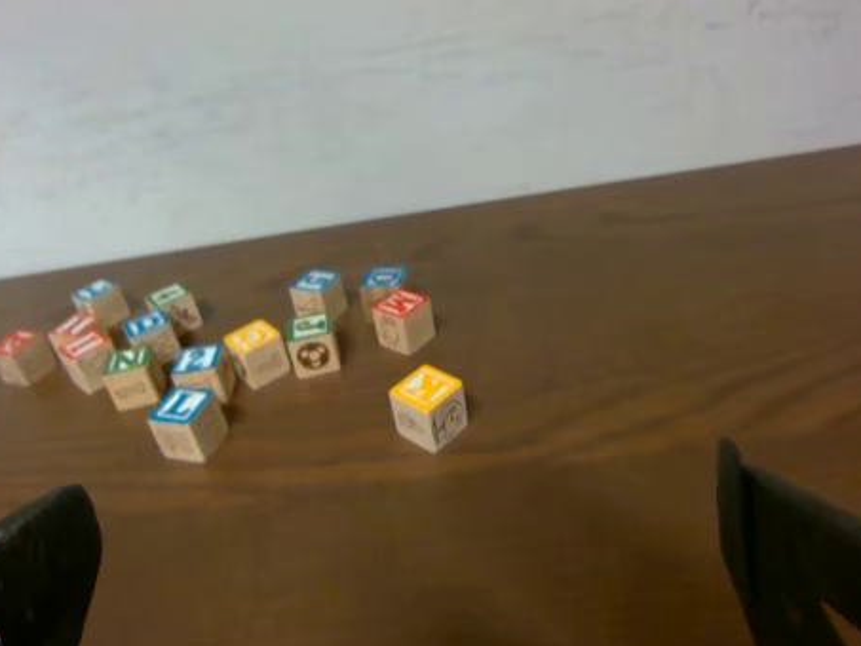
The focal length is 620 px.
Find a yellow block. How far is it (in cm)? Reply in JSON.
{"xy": [428, 386], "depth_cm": 33.8}
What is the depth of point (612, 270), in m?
0.471
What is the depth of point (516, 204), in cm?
60.5
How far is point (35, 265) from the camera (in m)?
0.648
